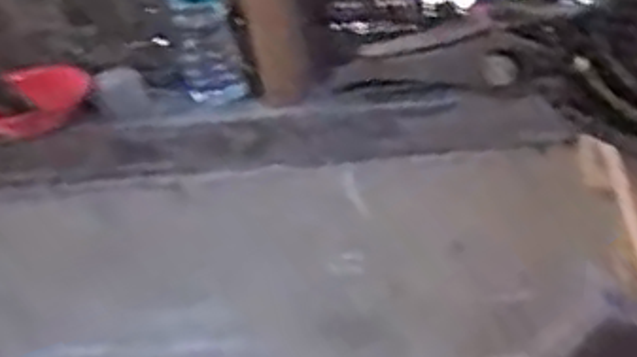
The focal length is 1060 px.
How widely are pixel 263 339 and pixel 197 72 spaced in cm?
35.9

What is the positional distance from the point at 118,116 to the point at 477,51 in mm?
452

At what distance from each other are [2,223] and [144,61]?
11.02 inches

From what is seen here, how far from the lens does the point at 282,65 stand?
1383 millimetres

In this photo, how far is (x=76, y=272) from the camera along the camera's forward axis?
57.74 inches

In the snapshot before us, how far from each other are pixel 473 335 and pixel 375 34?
399 mm

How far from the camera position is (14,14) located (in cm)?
140.1

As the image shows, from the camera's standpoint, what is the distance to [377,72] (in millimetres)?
1313

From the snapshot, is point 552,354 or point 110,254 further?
point 110,254

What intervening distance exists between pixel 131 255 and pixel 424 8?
504mm

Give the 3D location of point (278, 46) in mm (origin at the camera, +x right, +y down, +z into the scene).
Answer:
(-48, -167, 1374)

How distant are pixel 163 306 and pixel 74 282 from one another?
4.92 inches

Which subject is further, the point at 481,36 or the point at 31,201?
the point at 31,201

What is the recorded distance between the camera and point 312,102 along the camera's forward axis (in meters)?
1.340

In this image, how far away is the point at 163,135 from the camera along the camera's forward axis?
4.452 ft

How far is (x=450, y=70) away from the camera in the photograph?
50.21 inches

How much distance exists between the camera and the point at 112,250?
1441 millimetres

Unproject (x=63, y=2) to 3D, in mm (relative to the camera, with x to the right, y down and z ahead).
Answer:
(-311, -216, 1383)

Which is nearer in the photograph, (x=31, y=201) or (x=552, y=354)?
(x=552, y=354)

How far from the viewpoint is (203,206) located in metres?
1.363

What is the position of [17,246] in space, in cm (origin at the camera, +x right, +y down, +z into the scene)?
(-39.1, 9.1, 146.5)
